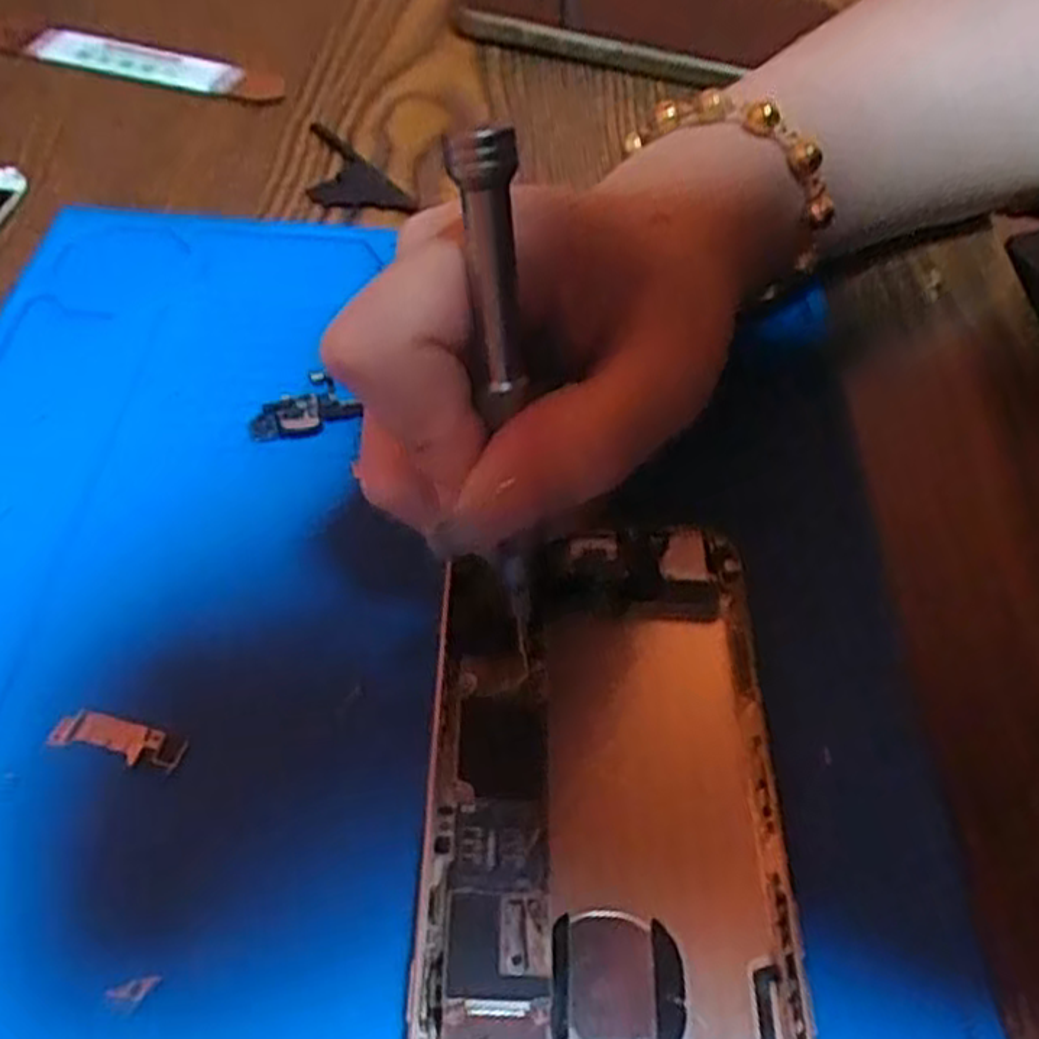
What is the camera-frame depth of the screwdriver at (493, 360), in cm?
17.8
